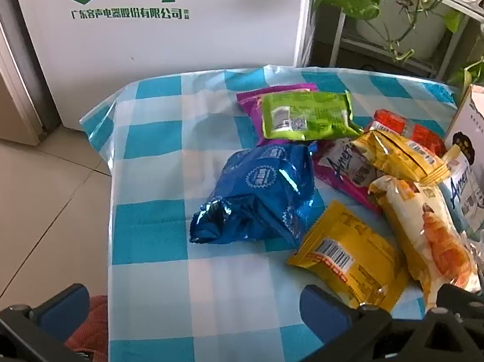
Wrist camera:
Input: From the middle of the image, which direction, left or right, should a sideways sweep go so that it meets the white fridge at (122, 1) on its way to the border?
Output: Left
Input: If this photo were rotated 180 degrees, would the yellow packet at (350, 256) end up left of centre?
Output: Yes
